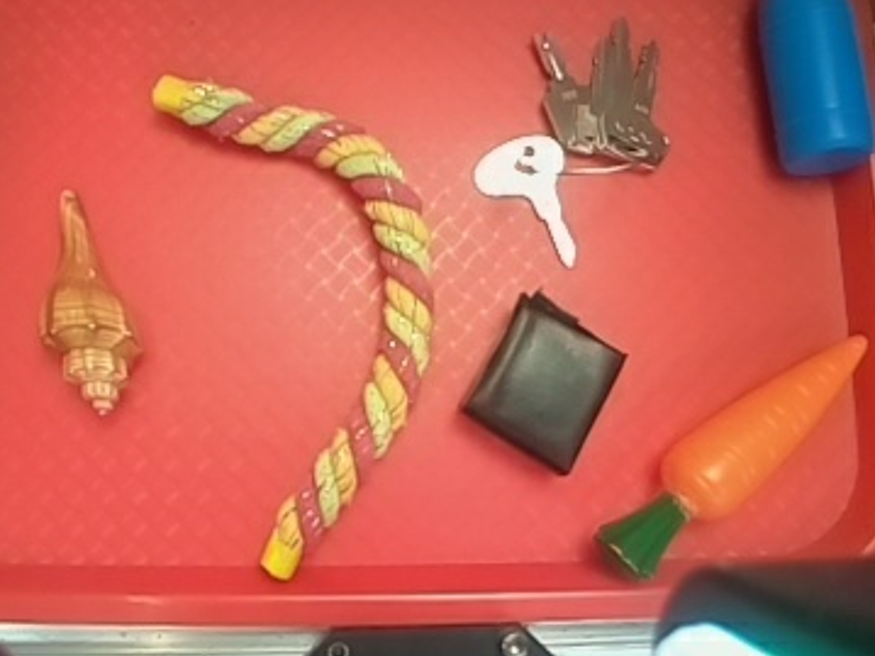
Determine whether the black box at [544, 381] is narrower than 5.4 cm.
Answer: yes
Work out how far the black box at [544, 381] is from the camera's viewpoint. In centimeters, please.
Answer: about 27.3 cm
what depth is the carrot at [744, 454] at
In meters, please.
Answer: about 0.269 m
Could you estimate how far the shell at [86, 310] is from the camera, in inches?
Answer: about 10.6 in
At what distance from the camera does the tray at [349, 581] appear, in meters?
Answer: about 0.273 m
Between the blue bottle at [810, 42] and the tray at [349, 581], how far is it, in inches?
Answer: about 10.3 in
